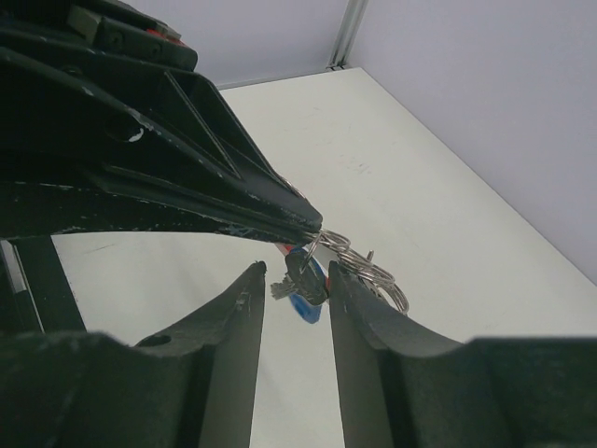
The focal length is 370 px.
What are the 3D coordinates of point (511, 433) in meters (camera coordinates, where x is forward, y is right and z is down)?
(0.031, 0.018, 0.018)

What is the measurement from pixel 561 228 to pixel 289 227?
0.662 m

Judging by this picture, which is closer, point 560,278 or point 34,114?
point 34,114

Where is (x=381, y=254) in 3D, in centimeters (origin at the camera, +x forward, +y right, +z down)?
(53.6, 12.1, 3.8)

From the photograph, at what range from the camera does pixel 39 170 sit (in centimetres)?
9.3

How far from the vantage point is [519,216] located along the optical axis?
66.6 centimetres

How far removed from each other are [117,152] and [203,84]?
6.3 cm

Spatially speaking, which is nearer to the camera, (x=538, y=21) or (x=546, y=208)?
(x=538, y=21)

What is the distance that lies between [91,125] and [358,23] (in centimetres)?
86.3

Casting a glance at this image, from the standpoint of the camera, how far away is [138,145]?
0.335 feet

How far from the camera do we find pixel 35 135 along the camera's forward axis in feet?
0.280

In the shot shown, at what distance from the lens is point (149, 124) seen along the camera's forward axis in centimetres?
10.1

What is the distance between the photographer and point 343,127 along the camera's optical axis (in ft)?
2.297

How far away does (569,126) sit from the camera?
56.0 cm

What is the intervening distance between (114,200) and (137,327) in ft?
1.085

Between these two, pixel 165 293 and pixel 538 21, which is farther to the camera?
pixel 538 21

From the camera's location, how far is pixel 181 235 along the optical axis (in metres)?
0.473

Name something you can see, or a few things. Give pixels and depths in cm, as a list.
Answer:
- dark-headed key [304,269]: 15.1 cm
